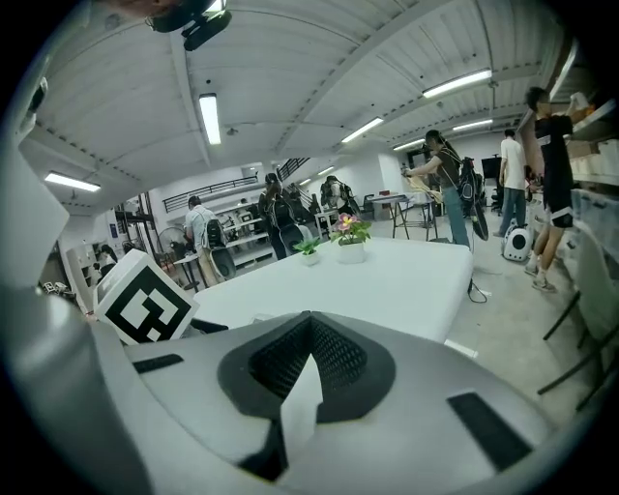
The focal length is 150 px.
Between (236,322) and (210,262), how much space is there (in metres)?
1.84

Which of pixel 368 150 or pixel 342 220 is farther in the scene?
pixel 368 150

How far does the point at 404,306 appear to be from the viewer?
0.728 feet

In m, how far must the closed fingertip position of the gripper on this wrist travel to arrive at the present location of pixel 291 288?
0.29

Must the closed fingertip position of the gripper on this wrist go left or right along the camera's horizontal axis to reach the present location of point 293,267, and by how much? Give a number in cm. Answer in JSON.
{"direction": "left", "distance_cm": 6.0}

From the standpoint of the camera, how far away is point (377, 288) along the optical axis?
29.4cm

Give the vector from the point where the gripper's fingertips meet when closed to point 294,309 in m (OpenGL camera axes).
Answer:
(-0.030, -0.088, -0.187)

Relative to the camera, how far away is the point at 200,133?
5.665 ft

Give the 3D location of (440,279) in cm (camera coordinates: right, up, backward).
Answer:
(27.5, -7.9, -24.9)

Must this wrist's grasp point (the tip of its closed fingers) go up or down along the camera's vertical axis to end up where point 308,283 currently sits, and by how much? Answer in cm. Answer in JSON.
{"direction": "down", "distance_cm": 5.7}

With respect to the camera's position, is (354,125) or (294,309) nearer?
(294,309)

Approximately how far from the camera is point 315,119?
2676 millimetres

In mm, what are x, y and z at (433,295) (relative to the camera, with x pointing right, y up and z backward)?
(228, -98, -219)

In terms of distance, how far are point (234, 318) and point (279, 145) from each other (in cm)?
442.3

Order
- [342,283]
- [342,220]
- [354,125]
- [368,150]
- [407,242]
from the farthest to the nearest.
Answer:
[368,150] → [354,125] → [407,242] → [342,220] → [342,283]

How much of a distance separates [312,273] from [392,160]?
17.567 feet

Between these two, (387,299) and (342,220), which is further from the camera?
(342,220)

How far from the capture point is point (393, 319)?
20.6 cm

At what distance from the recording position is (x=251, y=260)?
11.191ft

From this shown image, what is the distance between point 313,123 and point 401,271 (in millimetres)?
3657

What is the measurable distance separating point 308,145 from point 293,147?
445 mm

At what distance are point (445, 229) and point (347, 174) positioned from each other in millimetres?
3384

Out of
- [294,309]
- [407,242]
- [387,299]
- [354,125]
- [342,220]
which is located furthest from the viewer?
[354,125]

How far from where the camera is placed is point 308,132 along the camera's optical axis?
320.8cm

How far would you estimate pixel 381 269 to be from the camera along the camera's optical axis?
36.3cm

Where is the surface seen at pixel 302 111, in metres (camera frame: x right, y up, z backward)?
(-0.189, 2.552, -2.267)

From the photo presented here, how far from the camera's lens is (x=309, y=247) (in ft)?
1.61
